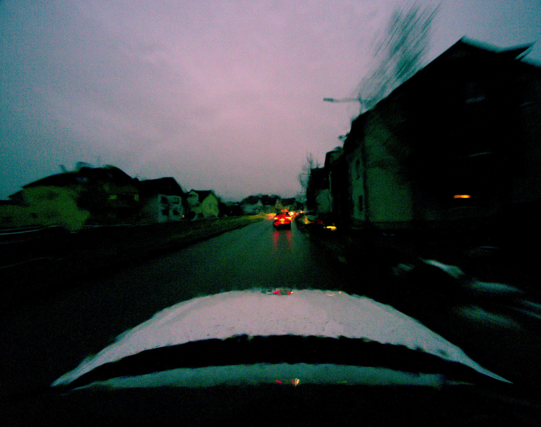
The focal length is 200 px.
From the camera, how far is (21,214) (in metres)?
31.1

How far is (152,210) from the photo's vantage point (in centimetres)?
4132

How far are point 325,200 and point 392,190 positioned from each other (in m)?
25.4

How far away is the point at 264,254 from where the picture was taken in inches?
295

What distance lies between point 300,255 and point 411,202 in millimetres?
9164

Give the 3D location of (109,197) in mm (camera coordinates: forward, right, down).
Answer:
(31717, -25783, -2334)

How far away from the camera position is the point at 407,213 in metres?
12.3

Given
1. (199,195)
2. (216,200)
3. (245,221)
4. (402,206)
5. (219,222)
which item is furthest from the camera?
(216,200)

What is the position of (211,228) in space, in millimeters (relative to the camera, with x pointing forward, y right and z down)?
(15777, -4871, 1266)

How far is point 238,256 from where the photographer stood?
7.28 metres

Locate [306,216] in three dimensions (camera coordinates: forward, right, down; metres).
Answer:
(20.72, 3.26, 0.40)

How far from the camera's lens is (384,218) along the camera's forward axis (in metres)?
12.6

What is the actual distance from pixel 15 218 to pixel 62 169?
32.5ft

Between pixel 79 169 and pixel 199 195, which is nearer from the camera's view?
pixel 79 169

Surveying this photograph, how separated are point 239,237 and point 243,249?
426 centimetres

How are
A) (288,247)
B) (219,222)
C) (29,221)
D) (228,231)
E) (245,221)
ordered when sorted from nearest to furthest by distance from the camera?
(288,247), (228,231), (219,222), (245,221), (29,221)

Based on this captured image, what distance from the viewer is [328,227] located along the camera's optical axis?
41.1 ft

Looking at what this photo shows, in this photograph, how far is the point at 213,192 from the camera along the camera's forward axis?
210 ft

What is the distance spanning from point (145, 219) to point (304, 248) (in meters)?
36.8

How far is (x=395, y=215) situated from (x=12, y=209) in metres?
52.2

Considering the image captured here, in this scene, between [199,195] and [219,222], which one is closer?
[219,222]

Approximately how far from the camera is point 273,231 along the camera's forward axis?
644 inches

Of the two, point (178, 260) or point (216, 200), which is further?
point (216, 200)
